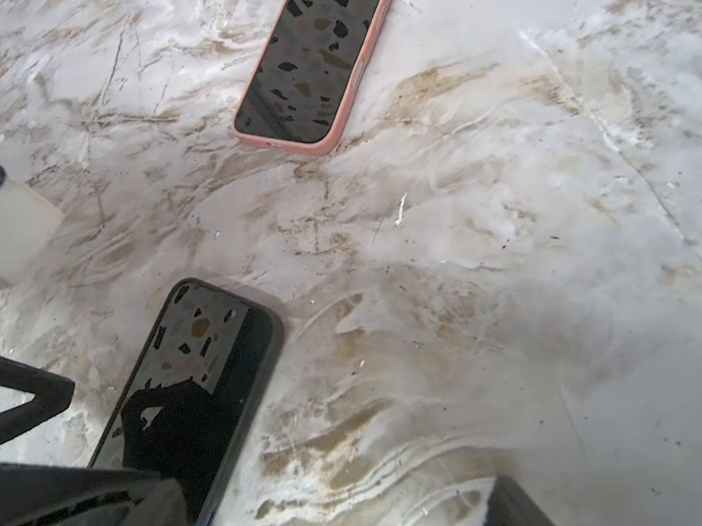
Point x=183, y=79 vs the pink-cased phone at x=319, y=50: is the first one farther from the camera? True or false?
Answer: true
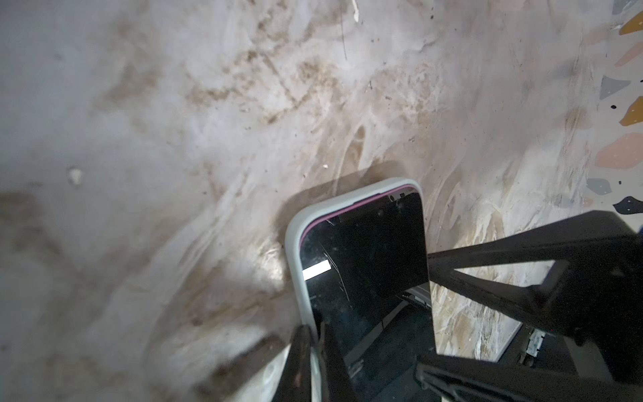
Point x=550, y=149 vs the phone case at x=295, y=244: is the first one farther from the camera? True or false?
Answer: true
